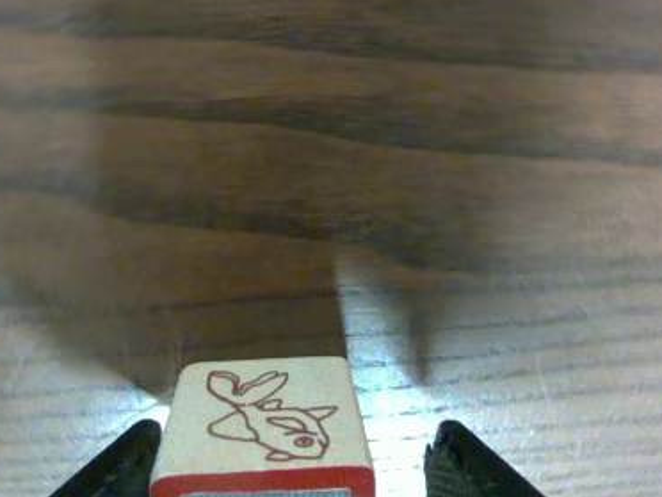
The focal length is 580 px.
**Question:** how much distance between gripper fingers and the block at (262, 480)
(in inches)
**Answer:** 0.8

